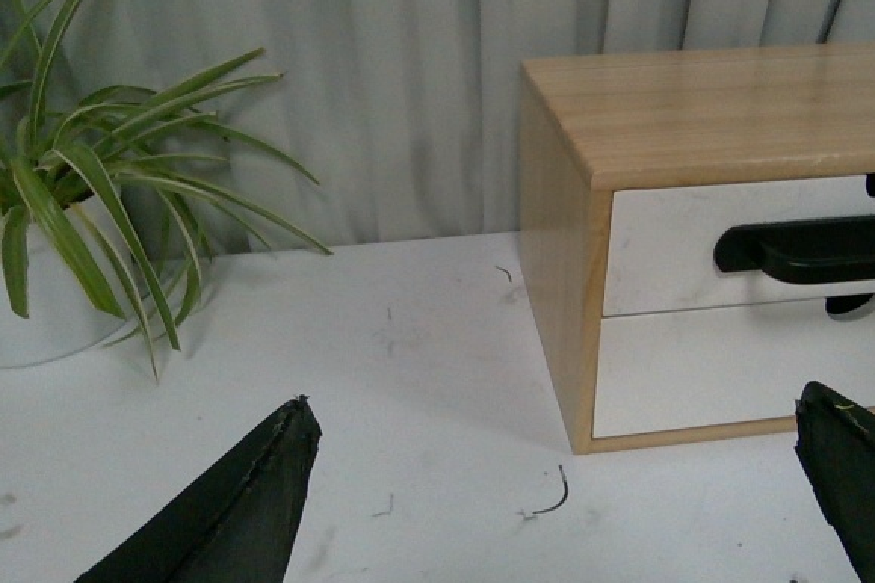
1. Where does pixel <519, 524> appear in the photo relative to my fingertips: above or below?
Below.
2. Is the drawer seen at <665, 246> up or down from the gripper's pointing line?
down
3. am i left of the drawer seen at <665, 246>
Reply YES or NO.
YES.
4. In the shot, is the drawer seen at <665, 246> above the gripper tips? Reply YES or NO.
YES.
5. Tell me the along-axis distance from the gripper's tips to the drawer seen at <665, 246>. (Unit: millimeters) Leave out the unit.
210
